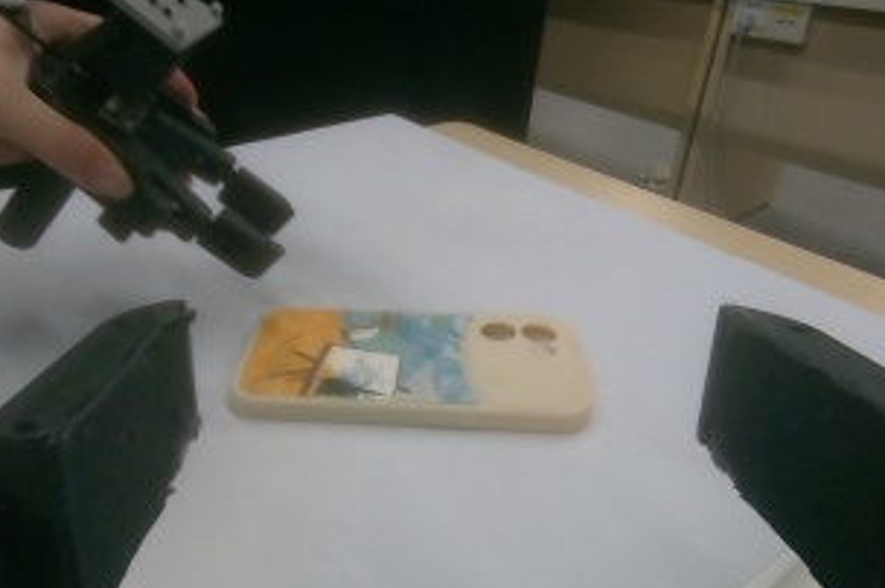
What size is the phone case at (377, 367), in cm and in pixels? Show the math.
True span ≈ 17.1 cm
Opposite edges: (240, 364), (590, 374)
Apparent span = sqrt((590 - 240)^2 + (374 - 364)^2) = 350 px
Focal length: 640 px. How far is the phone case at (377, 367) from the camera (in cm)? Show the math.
Depth = focal length * true span / apparent span = 640 * 17.1 / 350 = 31.3 cm
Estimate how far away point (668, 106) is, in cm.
172.3
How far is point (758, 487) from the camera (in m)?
0.085
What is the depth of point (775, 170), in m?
2.012
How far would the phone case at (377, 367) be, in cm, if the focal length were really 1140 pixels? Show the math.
Depth = focal length * true span / apparent span = 1140 * 17.1 / 350 = 55.7 cm
